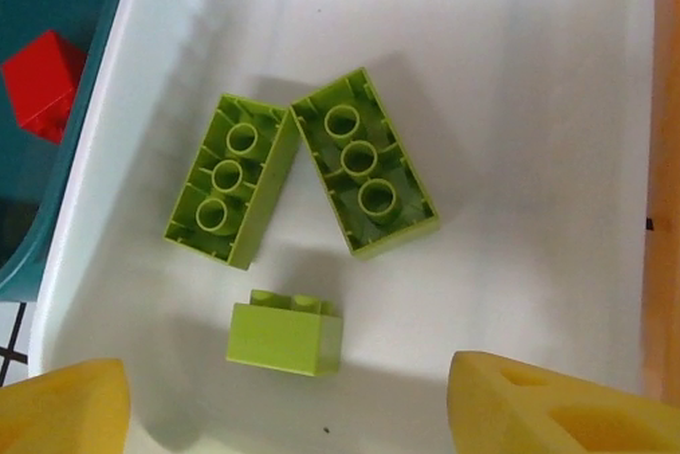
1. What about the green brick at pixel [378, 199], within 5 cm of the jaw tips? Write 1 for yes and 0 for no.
0
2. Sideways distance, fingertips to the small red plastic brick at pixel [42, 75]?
For the small red plastic brick at pixel [42, 75]: 10.8 cm left.
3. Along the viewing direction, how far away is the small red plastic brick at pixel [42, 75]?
Approximately 23.9 cm.
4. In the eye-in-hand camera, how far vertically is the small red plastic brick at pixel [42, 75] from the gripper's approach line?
Should be 1.1 cm up.
